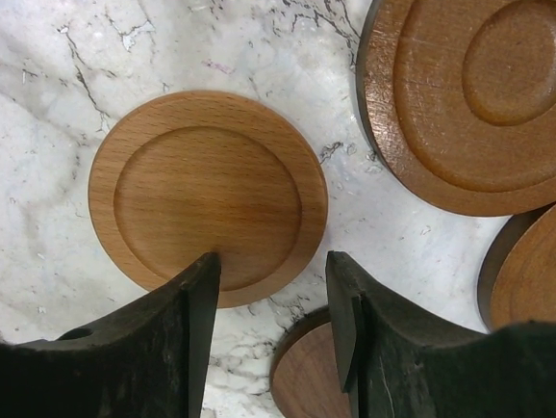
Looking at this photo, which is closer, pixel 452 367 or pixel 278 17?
pixel 452 367

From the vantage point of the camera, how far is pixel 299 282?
6.61 inches

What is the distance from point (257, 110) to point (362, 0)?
0.161 ft

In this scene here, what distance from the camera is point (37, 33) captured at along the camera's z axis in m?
0.12

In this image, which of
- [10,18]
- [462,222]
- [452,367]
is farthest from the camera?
[462,222]

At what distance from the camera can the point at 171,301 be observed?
0.305 feet

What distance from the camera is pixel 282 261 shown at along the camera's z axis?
15.4 centimetres

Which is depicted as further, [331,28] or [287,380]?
[287,380]

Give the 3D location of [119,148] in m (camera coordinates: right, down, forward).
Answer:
(-0.055, -0.021, 0.133)

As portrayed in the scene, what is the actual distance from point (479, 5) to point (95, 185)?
142 millimetres

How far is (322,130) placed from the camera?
0.14 metres

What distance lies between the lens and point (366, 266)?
6.52 inches

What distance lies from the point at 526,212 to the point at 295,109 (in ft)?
0.34

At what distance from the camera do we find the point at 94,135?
0.450 ft

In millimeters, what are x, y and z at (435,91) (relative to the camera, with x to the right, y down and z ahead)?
(53, -40, 126)

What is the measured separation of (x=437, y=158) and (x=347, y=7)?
0.06 meters

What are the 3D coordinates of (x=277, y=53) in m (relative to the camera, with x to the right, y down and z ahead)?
(0.000, -0.052, 0.128)

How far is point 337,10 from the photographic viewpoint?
123 millimetres

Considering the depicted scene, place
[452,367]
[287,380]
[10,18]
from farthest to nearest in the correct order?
1. [287,380]
2. [10,18]
3. [452,367]

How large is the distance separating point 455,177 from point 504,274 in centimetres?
5.3

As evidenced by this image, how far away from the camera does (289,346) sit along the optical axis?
175mm

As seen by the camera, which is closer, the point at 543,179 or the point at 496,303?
the point at 543,179
